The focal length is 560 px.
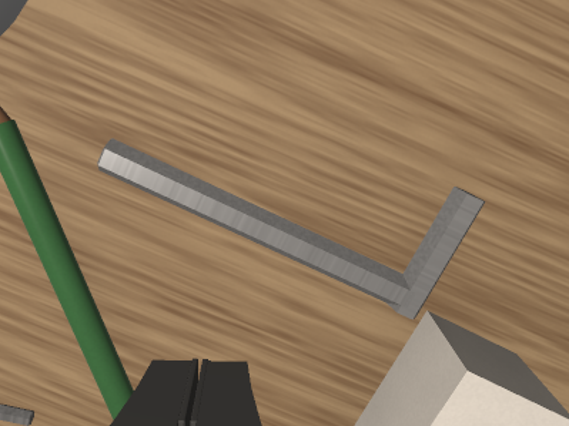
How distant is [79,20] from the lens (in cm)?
12.1

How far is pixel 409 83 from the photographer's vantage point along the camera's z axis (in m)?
0.127

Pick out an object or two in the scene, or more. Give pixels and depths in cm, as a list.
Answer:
- hex key (300, 238): 12.9 cm
- pen (54, 251): 12.7 cm

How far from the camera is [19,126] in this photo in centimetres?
12.6

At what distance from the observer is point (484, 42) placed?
126mm

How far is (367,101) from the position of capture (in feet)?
0.420

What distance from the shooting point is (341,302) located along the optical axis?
14.1 cm

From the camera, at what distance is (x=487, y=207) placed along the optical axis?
13.6 cm
